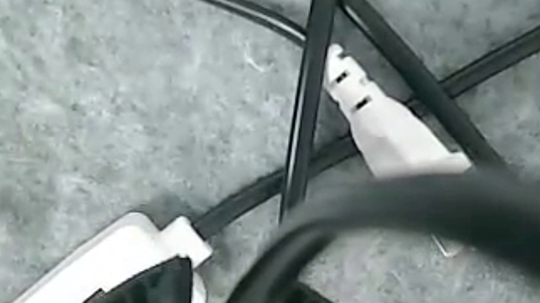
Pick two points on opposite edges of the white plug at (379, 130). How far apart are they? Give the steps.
Actual size ≈ 1.4 cm
Edges: (361, 152), (402, 105)
Size in pixels = √((402 - 361)² + (152 - 105)²) = 62 px
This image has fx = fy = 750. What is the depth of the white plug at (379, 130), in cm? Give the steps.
Distance = focal length · actual size / size in pixels = 750 · 1.4 / 62 = 16.9 cm
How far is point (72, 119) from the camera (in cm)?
17.8
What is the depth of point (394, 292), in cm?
18.7
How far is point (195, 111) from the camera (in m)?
0.177
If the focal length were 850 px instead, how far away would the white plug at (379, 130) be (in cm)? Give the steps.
Distance = focal length · actual size / size in pixels = 850 · 1.4 / 62 = 19.2 cm
